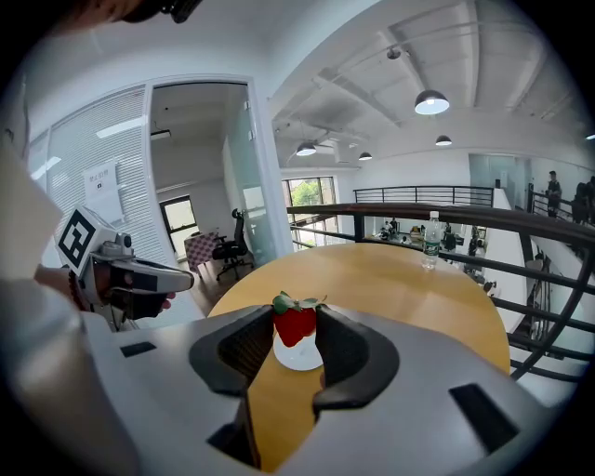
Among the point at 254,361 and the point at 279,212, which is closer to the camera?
the point at 254,361

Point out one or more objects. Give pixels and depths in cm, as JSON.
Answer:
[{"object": "strawberry", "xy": [294, 323], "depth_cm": 10.1}]

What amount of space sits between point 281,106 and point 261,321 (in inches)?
75.15

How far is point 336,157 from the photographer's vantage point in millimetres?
3965

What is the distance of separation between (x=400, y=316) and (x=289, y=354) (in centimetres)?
31.2

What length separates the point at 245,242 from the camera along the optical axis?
8.147 ft

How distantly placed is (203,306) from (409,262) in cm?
241.8

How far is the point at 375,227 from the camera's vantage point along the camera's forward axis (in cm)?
605.2

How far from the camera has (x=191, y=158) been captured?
3.008 meters

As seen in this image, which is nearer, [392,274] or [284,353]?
[284,353]

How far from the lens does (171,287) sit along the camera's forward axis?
140 mm

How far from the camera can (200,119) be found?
2280 millimetres

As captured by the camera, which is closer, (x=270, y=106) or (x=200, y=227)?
(x=270, y=106)

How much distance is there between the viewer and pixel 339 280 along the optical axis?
53.8cm

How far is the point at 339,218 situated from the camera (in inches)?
271.84

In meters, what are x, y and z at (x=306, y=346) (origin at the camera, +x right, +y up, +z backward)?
(0.023, -0.272, -0.293)

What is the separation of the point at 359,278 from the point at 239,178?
1932 mm

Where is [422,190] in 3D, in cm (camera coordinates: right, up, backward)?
(470.5, 170.7, -409.8)
